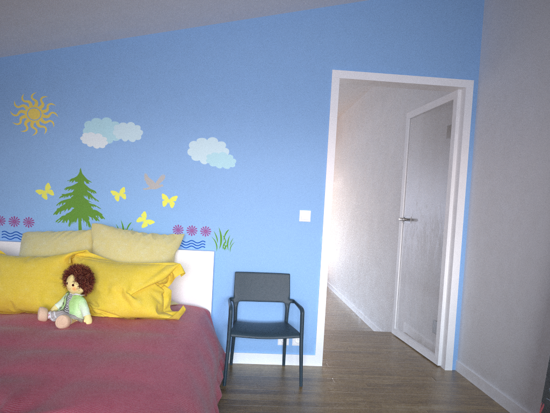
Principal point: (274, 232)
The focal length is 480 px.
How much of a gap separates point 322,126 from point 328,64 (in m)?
0.43

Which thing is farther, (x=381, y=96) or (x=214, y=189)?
(x=381, y=96)

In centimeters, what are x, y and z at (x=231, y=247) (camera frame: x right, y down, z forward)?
(-31, 10, 339)

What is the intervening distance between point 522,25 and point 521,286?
160 cm

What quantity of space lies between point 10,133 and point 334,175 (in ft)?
20.6

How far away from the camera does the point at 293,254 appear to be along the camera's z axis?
342 centimetres

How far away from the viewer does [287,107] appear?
3.36 metres

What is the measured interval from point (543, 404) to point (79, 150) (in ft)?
10.3

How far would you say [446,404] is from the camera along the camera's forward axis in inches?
114

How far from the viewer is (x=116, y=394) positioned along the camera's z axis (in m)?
1.64

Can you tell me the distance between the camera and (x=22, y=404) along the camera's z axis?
1527mm

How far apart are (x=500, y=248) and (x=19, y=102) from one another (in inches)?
131

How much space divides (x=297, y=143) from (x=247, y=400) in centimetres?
175

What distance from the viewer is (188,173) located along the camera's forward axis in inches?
132

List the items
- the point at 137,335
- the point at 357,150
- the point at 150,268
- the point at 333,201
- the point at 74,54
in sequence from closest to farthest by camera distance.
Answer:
the point at 137,335 < the point at 150,268 < the point at 74,54 < the point at 357,150 < the point at 333,201

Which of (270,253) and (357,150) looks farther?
(357,150)

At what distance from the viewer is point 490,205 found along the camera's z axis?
10.5ft

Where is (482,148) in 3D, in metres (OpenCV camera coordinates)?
(1.45, -0.59, 3.33)

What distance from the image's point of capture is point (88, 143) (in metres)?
3.29

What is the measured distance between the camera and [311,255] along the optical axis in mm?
3433

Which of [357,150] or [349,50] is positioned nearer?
[349,50]

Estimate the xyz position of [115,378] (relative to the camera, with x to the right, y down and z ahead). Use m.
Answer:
(-0.60, 0.55, 1.79)

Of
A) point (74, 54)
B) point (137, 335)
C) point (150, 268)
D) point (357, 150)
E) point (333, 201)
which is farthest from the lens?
point (333, 201)
